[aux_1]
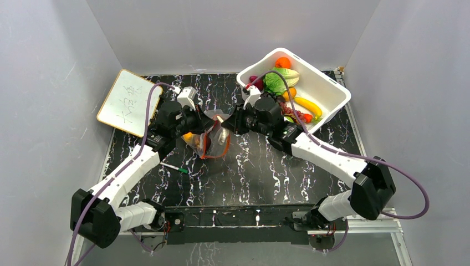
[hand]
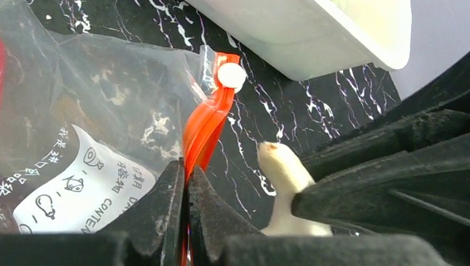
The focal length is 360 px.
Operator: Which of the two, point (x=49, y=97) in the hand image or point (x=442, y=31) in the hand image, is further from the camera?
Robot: Point (x=442, y=31) in the hand image.
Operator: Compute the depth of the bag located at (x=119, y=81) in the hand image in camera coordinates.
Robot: 0.355 meters.
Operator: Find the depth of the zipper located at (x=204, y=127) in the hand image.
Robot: 0.147 meters.
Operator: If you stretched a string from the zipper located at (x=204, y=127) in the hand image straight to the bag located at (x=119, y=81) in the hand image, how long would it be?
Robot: 0.239 meters.
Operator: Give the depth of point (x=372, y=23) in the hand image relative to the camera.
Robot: 0.480 meters.
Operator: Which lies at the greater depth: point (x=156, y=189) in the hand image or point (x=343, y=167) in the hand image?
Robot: Point (x=343, y=167) in the hand image.
